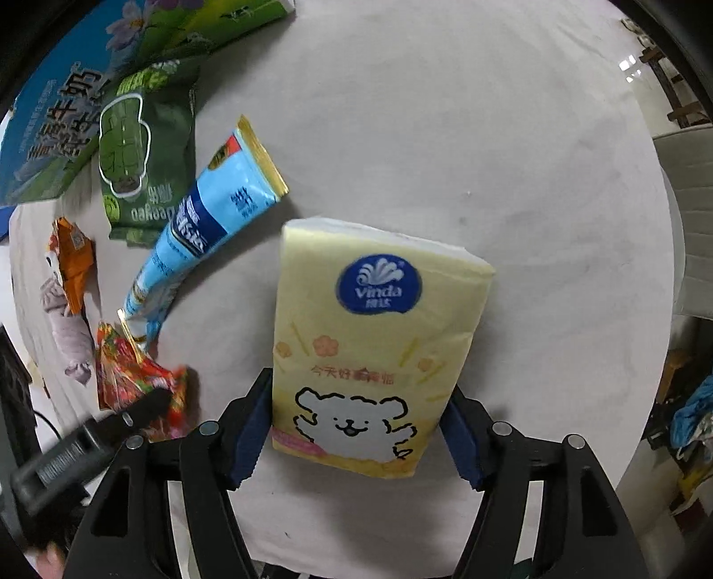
The surface at <372, 507> sits deeper in the scene than the surface at <527, 457>, by 8 cm.
The surface at <242, 241> sits deeper in the scene than the surface at <351, 342>, by 4 cm.
From where the picture was taken, the surface at <510, 224> is about 10 cm away.
The distance from the camera to the surface at <548, 107> comes out to 8 cm.
The photo places the surface at <354, 405> at a depth of 9 cm.
distance from the surface at <354, 405> to the surface at <510, 224> is roughly 9 cm
Measured in 3D, the distance from the surface at <527, 457> to the surface at <548, 107> is 14 cm.
